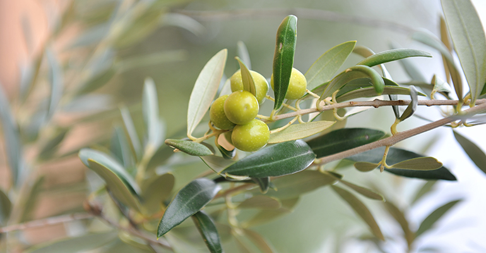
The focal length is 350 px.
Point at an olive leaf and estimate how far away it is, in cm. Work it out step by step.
Pixel: (284, 57)
Edge pixels: (276, 109), (289, 15)
Size in pixels = √((289 - 276)² + (109 - 15)²) = 95 px
Actual size ≈ 4.6 cm
Distance = focal length · actual size / size in pixels = 350 · 4.6 / 95 = 16.9 cm
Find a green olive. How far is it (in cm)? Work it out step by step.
Pixel: (256, 80)
Edge pixels: (231, 77), (267, 90)
Size in pixels = √((267 - 231)² + (90 - 77)²) = 38 px
Actual size ≈ 2.0 cm
Distance = focal length · actual size / size in pixels = 350 · 2.0 / 38 = 18.4 cm
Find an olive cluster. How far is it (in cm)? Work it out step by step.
Pixel: (248, 109)
Edge pixels: (225, 134), (298, 71)
Size in pixels = √((298 - 225)² + (134 - 71)²) = 96 px
Actual size ≈ 4.6 cm
Distance = focal length · actual size / size in pixels = 350 · 4.6 / 96 = 16.8 cm
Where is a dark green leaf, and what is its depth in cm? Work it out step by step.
Pixel: (399, 158)
Edge pixels: (346, 158), (455, 177)
Size in pixels = √((455 - 346)² + (177 - 158)²) = 111 px
Actual size ≈ 6.8 cm
Distance = focal length · actual size / size in pixels = 350 · 6.8 / 111 = 21.4 cm
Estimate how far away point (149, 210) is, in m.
0.265
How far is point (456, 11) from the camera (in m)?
0.188
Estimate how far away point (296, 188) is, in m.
0.246
